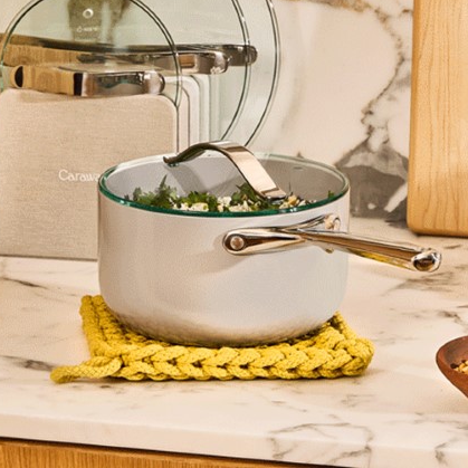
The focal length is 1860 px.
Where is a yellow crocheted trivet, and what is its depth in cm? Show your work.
Position in the image: (212, 361)
Endpoints: (56, 368), (371, 359)
Apparent span = √((371 − 56)² + (368 − 359)²) = 315 px
Real span ≈ 24.7 cm
Depth = focal length × real span ÷ apparent span = 1860 × 24.7 ÷ 315 = 145.8 cm
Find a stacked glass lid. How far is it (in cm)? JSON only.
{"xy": [130, 11], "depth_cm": 173.2}
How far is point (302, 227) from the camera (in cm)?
147.0
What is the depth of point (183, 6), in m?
1.794
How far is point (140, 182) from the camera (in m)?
1.588
